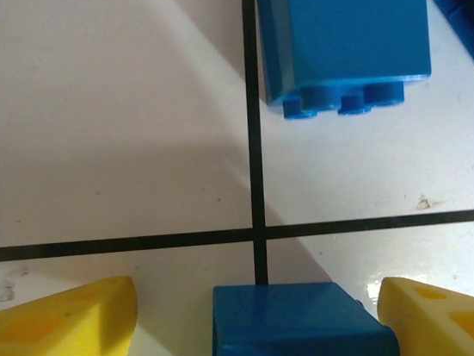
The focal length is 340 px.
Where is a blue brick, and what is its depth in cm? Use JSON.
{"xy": [305, 328], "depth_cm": 6.9}
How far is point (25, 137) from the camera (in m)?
0.091
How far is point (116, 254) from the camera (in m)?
0.095
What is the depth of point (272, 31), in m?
0.087
